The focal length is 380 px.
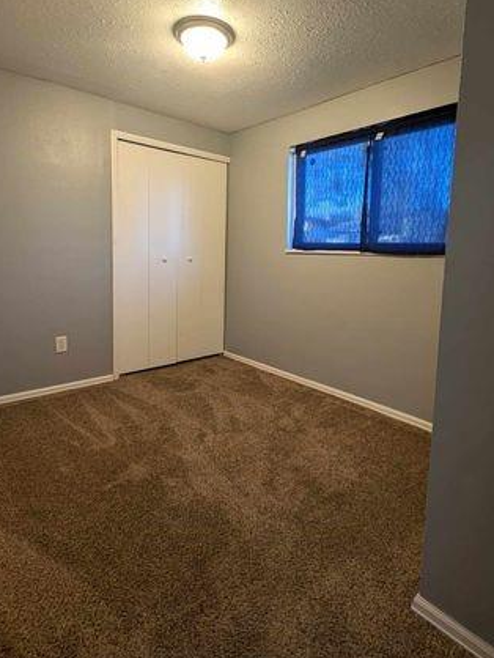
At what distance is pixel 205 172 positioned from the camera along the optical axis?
358 cm

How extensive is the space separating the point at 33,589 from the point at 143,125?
3.13 metres

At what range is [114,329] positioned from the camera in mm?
3303

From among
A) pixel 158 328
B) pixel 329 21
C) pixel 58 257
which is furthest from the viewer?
pixel 158 328

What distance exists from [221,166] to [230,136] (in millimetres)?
327

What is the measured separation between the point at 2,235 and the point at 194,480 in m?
2.12

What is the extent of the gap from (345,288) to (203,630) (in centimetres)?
228

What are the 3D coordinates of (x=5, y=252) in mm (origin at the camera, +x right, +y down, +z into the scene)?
(-1718, -563, 2669)

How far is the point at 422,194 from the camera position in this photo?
2.45 meters

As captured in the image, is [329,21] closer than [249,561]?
No

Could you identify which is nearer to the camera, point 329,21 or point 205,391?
point 329,21

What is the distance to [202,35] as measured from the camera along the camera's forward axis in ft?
6.23

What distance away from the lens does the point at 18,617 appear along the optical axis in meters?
1.31

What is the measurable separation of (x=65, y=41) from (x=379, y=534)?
301cm

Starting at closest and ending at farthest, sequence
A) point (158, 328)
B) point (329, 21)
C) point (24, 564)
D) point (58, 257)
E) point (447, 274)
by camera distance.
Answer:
point (447, 274) → point (24, 564) → point (329, 21) → point (58, 257) → point (158, 328)

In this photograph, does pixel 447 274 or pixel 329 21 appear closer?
pixel 447 274

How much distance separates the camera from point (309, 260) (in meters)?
3.18

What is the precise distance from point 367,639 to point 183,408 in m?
1.82

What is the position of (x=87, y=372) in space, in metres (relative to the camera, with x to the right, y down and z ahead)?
(-1.33, 0.33, 3.23)

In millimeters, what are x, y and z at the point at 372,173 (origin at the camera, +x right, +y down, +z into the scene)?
(900, -1137, 2681)

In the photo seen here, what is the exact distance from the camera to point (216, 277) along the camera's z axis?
3.93 metres

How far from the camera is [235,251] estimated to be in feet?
12.6

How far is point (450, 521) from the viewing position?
4.12 ft
